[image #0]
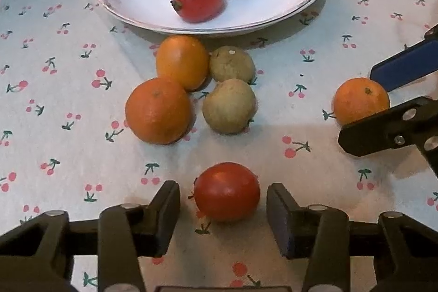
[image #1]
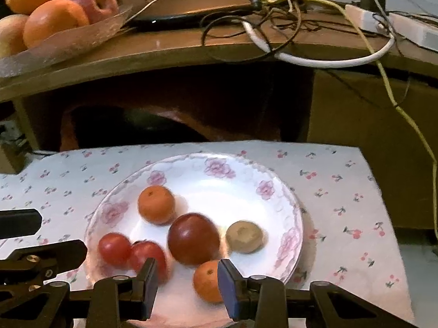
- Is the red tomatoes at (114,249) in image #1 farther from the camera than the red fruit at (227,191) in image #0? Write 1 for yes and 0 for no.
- 1
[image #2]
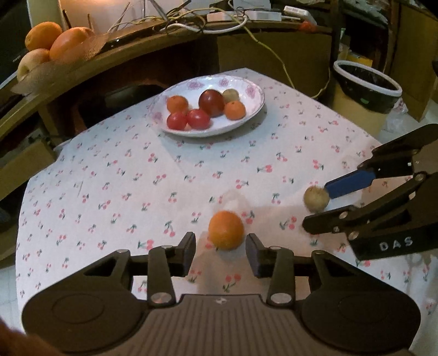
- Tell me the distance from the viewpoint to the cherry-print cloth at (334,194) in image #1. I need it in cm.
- 26.8 centimetres
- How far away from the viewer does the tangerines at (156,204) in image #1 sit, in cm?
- 25.6 centimetres
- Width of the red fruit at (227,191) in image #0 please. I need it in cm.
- 2.9 centimetres
